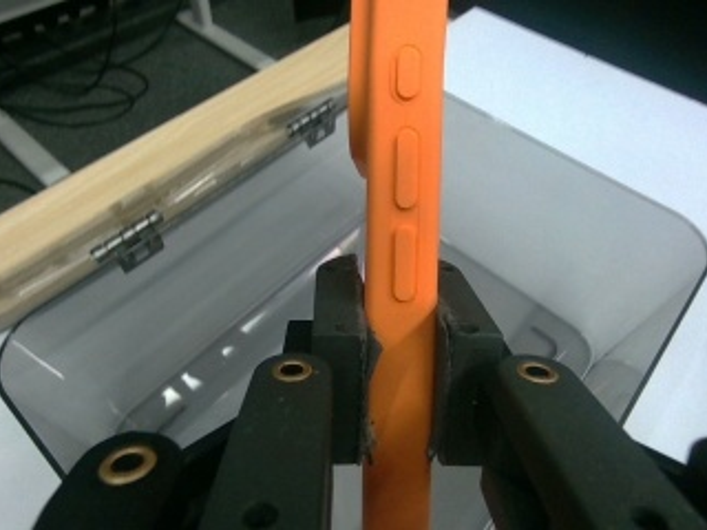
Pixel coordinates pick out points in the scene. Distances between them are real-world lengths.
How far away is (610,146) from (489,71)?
12.7 centimetres

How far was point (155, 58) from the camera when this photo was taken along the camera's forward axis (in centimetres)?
162.2

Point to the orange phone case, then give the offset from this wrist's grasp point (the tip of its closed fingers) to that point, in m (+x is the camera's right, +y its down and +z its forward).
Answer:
(403, 221), offset (0.002, -0.015, -0.032)

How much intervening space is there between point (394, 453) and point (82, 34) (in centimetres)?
206.4

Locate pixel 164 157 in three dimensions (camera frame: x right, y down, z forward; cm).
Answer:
(-15.3, -8.7, 38.5)

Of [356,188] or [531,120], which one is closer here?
[356,188]

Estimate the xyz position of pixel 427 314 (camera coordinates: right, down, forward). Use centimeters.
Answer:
(1.3, 0.9, 8.3)

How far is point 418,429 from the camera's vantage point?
0.085 meters

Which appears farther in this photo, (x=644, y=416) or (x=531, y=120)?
(x=531, y=120)

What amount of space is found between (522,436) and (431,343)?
24 millimetres

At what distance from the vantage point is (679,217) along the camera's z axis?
0.668 feet

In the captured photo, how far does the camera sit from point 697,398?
0.265 metres

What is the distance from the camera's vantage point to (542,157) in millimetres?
235

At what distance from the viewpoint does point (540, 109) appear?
408 millimetres

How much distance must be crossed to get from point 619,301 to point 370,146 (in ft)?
0.730

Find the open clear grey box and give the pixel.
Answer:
[637, 255]

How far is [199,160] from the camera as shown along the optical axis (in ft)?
1.258

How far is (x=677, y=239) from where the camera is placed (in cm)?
20.7

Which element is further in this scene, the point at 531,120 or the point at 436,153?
the point at 531,120
